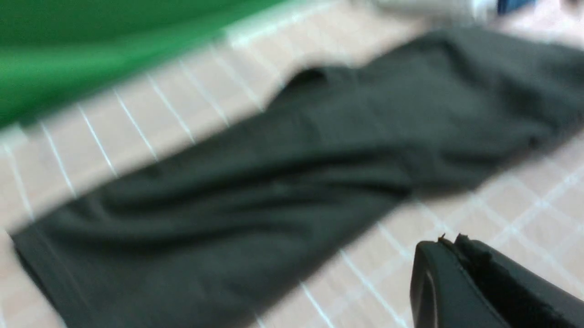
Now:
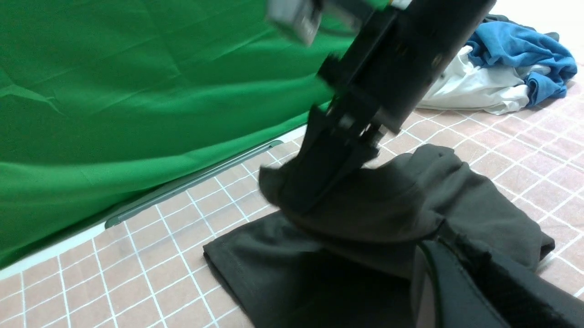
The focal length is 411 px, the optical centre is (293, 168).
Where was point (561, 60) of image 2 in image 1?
out of view
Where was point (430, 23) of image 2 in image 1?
out of view
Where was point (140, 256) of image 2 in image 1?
[65, 167]
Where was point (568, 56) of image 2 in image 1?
out of view
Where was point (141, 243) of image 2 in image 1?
[67, 153]
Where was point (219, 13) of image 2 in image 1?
out of view
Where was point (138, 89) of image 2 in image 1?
out of view
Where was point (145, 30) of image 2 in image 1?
out of view
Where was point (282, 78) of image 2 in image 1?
out of view
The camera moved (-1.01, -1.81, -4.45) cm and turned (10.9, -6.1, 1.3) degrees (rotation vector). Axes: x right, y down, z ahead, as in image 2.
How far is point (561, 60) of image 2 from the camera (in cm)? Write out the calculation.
In image 1: out of view, so can't triangulate
Depth by eye ≈ 66.3 cm
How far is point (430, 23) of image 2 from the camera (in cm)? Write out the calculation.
In image 1: out of view, so can't triangulate
Depth by eye ≈ 25.3 cm
